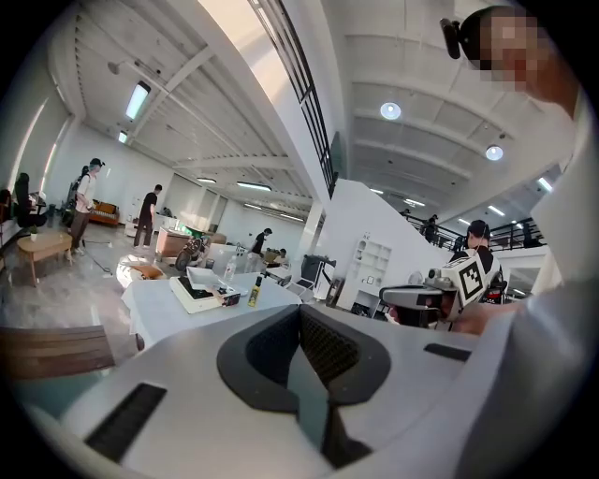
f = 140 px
Q1. Which one is more in the foreground, the pan located at (205, 280) or the spot at (210, 162)?
A1. pan located at (205, 280)

Q2. How far does the spot at (407, 196) lie from the point of view of this shot (m)?
A2. 6.66

Q3. Check if the spot at (287, 284) is closer to camera than the spot at (289, 273).
A3. yes

Q4. Which is nearer to us in this shot, the spot at (231, 286) or the spot at (398, 128)?
A4. spot at (231, 286)

Q5. Give me the depth of the spot at (355, 238). Answer in m.
A5. 3.89

Q6. Now find how far the pan located at (205, 280) is from the spot at (289, 273). Answer in m.
A6. 2.50

